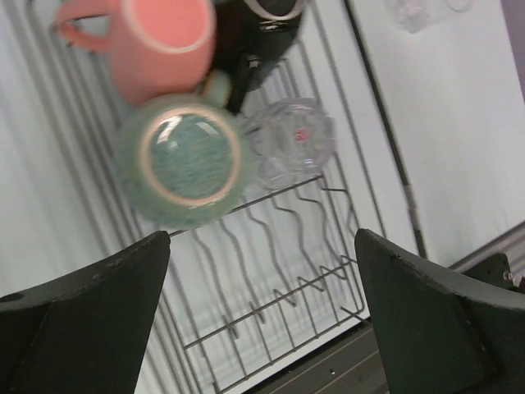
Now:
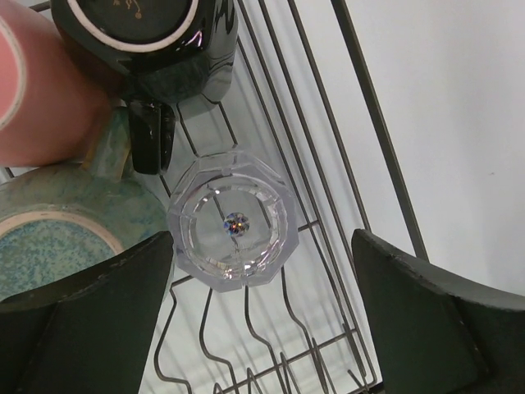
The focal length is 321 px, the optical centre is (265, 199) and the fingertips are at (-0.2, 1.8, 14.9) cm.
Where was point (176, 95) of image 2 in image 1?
[267, 56]
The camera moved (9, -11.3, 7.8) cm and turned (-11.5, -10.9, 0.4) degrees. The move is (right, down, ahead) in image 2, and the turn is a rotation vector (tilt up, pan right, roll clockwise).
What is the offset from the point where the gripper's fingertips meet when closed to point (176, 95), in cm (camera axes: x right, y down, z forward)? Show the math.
Match in image 1: (267, 56)
Lens distortion: small
With the camera's turn undone = (267, 56) rotated by (11.5, 10.9, -0.4) degrees = (332, -35)
Parallax in x = 332 - 176 = 156 px
Pixels from centre = 332 - 265 = 67 px
Depth = (focal length * move right - pixels from centre * move ahead) / parallax = (321 * 9 - 67 * 7.8) / 156 = (2889 - 522.6) / 156 = 2366.4 / 156 = 15.2 cm
Right of the camera = (x - centre x) * depth / focal length = (176 - 265) * 15.2 / 321 = -4.2 cm
Down from the camera = (y - centre y) * depth / focal length = (95 - 199) * 15.2 / 321 = -4.9 cm
Offset = (right, down, depth) - fingertips = (-4.2, -4.9, 15.2) - (-0.2, 1.8, 14.9) = (-4.0, -6.7, 0.3) cm
Between the fingers? no
